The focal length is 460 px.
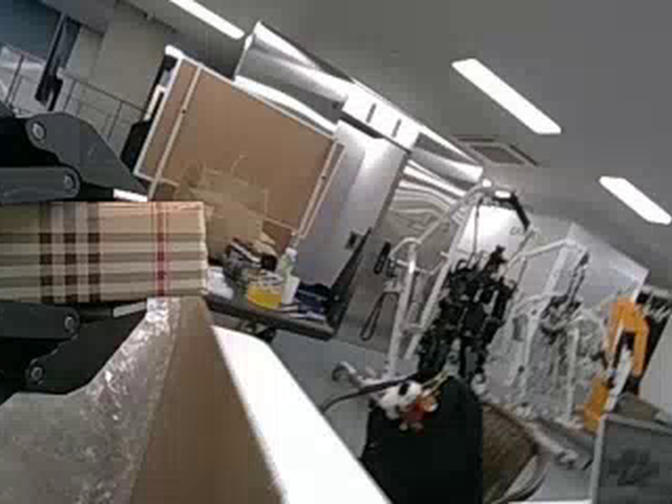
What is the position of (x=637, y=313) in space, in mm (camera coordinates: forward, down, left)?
(5284, 716, -3486)

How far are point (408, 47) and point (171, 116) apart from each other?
2.058 m

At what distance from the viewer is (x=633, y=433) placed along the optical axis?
2.735ft

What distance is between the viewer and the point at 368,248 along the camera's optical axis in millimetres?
4973

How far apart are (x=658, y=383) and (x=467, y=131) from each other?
20.070 feet

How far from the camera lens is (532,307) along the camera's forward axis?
15.069 feet

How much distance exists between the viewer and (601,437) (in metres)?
0.787

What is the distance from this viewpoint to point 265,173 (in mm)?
3558

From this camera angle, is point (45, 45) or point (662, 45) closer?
point (662, 45)

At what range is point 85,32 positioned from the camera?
683.1cm

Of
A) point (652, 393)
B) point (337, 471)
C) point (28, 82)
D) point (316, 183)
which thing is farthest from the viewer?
point (652, 393)

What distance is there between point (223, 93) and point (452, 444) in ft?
9.476

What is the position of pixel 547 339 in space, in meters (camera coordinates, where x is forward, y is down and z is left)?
(3.634, 0.692, -1.676)

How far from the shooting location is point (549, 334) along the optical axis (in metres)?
3.631

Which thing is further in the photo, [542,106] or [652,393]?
[652,393]

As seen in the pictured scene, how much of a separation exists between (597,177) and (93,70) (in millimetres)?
6021

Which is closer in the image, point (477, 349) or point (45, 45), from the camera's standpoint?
point (477, 349)

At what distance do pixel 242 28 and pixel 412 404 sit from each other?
469.9 cm

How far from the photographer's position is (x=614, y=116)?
353.4cm

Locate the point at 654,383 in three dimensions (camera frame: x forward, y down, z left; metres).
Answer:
(7.939, 2.283, -5.529)

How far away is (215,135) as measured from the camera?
10.830 ft

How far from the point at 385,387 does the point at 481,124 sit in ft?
13.316

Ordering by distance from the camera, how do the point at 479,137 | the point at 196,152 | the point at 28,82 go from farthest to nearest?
the point at 28,82
the point at 479,137
the point at 196,152
